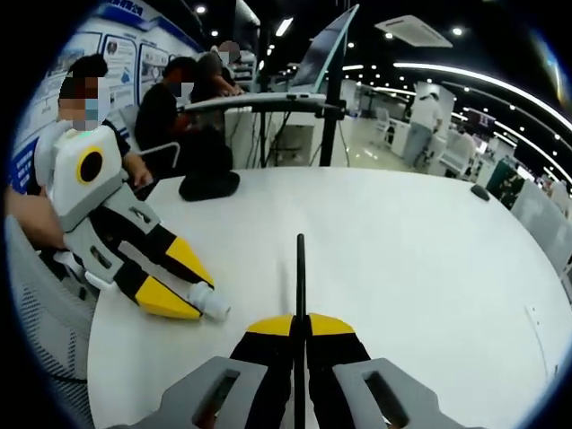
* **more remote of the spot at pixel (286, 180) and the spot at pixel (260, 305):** the spot at pixel (286, 180)
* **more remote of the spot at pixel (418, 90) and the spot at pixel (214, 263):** the spot at pixel (418, 90)
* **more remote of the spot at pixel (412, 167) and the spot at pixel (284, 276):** the spot at pixel (412, 167)
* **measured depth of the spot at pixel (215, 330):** 119 millimetres
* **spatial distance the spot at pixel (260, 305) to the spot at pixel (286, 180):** 233 millimetres
